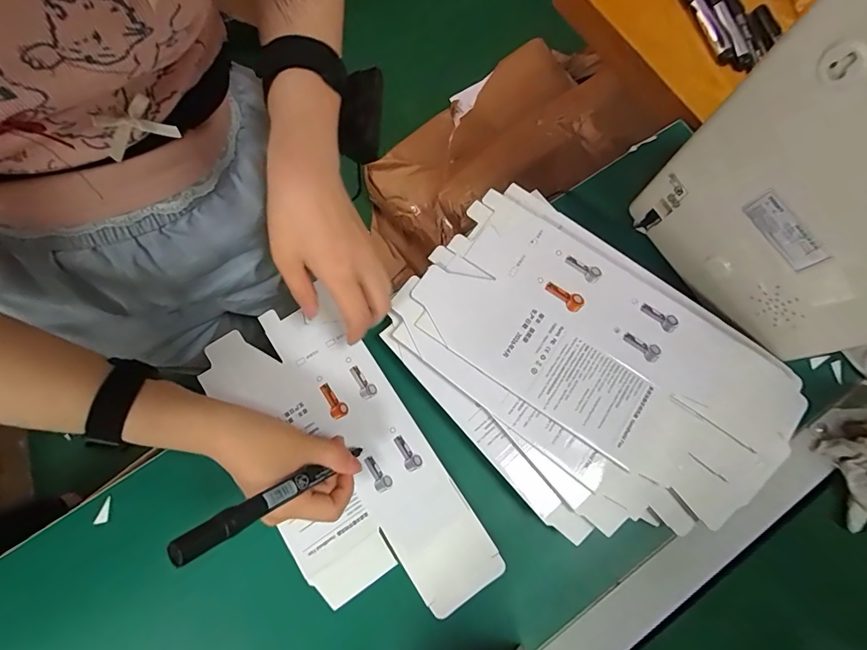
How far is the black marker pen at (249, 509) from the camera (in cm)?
28.7
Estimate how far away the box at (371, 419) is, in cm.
36.6
